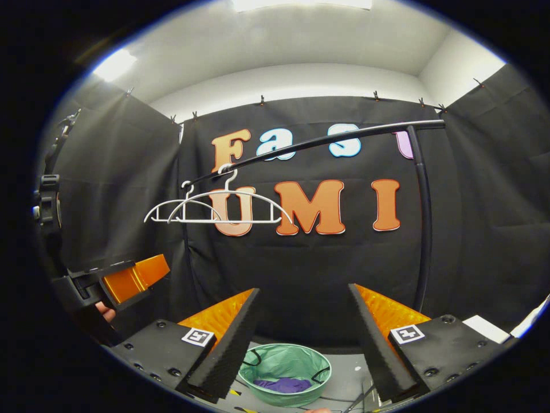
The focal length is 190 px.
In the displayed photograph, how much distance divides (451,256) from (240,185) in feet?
4.78

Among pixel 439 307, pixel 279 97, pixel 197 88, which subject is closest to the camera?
pixel 439 307

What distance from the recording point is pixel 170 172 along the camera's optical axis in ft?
3.82

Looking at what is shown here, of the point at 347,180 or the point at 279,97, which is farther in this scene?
the point at 279,97

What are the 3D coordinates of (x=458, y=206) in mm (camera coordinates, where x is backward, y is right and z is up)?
(-716, 1142, 9)

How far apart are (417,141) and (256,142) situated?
101.5 centimetres

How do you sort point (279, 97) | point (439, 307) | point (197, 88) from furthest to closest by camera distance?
1. point (197, 88)
2. point (279, 97)
3. point (439, 307)

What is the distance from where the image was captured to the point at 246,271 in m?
1.06

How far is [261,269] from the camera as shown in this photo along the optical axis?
40.50 inches

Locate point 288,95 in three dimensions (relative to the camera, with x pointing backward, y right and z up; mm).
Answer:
(-1218, 68, 1011)

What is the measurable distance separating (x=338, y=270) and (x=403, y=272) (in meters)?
0.39

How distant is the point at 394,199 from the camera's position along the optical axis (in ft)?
2.79

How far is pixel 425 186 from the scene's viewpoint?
221mm

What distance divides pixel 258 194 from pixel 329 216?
43.1 centimetres

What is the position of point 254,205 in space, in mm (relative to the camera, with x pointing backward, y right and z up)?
(-1075, -124, 10)

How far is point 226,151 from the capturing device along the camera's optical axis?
115.2 centimetres

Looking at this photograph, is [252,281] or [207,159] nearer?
[252,281]

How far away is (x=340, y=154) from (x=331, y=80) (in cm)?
104.9

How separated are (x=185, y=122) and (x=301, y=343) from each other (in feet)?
7.06

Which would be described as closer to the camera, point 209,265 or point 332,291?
point 332,291

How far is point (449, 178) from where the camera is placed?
0.75 metres

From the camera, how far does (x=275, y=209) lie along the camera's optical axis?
102.5 centimetres

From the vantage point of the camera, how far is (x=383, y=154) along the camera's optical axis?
2.914ft
